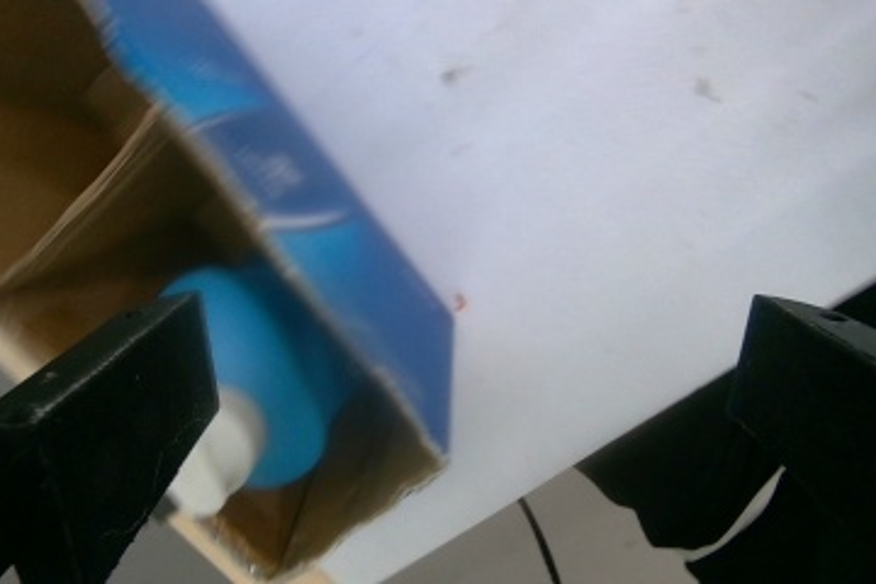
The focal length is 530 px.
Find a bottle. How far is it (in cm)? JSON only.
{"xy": [283, 373], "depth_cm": 17.8}
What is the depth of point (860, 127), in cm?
29.9
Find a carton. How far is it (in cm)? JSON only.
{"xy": [115, 164], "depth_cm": 16.5}
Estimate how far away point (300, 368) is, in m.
0.185
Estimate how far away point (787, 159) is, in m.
0.306
